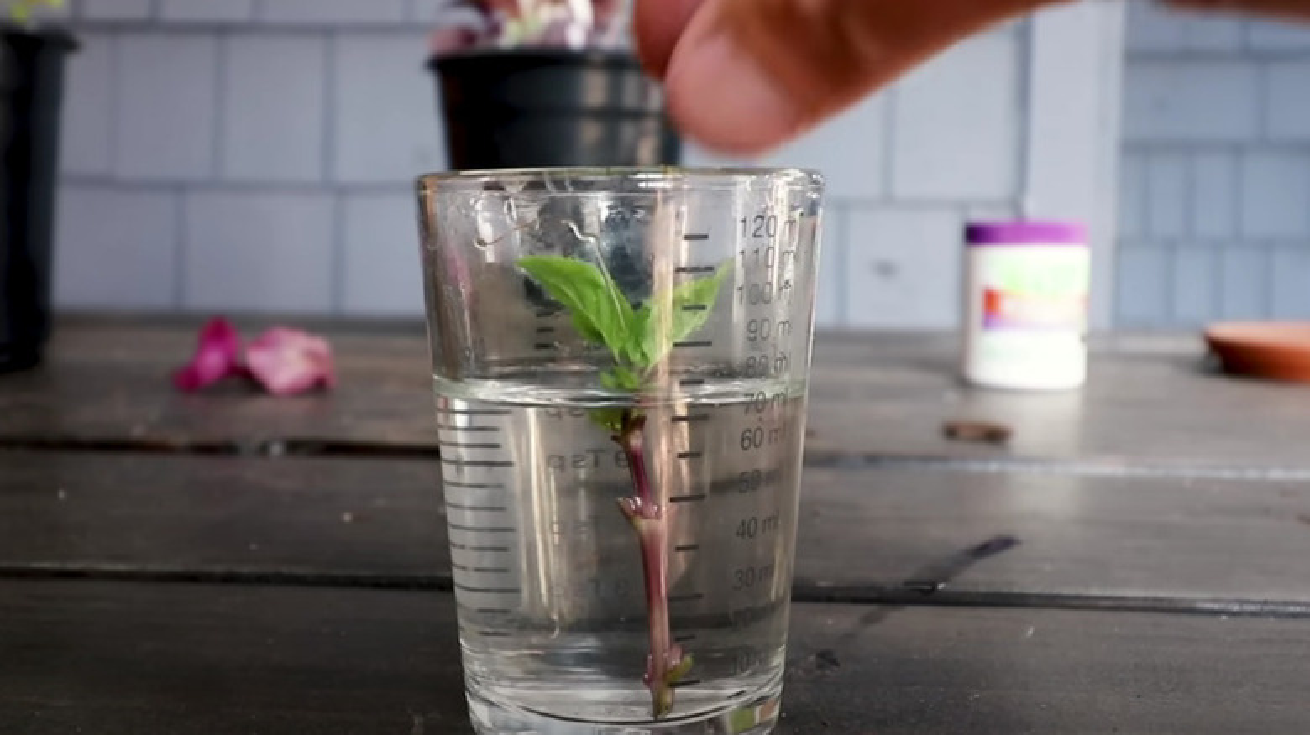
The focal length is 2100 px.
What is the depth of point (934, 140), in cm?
122.4
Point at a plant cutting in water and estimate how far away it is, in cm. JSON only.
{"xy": [630, 422], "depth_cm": 38.4}
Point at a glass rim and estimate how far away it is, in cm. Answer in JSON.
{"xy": [627, 177], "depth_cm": 37.9}
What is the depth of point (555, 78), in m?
0.90
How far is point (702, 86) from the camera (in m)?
0.36
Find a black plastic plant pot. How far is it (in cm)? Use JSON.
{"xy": [553, 109], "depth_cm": 90.7}
